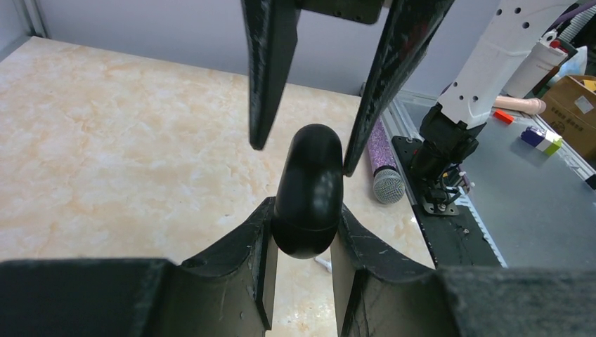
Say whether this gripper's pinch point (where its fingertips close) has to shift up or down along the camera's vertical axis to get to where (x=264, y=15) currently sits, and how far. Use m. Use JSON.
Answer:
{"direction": "up", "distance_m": 0.072}

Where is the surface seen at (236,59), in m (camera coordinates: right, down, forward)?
(-0.156, -0.256, 0.711)

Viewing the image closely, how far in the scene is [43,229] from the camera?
340 mm

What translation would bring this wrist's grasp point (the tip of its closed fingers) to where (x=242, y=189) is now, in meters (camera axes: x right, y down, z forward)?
(-0.090, 0.013, 0.303)

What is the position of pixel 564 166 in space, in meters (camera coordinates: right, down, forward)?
(0.648, -0.004, 0.745)

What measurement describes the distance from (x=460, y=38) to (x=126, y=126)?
0.750 m

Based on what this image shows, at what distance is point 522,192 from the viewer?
2.057ft

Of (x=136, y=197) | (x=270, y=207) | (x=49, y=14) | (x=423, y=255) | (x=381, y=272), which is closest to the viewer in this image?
(x=381, y=272)

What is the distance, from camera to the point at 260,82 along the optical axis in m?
0.116

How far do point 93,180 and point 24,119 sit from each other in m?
0.160

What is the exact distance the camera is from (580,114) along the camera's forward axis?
2.439 m

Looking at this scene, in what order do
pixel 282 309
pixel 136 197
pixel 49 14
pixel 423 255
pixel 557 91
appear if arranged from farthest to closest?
pixel 557 91
pixel 49 14
pixel 423 255
pixel 136 197
pixel 282 309

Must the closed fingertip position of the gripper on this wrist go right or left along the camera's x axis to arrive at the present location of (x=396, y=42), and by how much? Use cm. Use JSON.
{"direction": "right", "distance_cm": 3.1}

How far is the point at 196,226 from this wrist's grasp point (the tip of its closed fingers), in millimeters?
284

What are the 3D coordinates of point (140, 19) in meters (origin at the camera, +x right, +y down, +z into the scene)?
(-0.340, -0.312, 0.628)

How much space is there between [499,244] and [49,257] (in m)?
0.629

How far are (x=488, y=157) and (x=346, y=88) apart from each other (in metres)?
0.376

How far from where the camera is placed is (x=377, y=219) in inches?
18.86

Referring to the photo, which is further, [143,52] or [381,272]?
[143,52]

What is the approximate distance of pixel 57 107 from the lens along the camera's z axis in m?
0.471

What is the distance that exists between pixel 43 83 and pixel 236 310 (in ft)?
2.075

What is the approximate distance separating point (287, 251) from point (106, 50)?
69.0 cm

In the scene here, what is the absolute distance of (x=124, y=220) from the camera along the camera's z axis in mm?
372

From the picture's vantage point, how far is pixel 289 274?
379 mm

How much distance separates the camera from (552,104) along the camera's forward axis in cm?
262.1

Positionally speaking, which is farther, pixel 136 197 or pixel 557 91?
pixel 557 91

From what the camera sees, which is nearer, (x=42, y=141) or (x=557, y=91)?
(x=42, y=141)
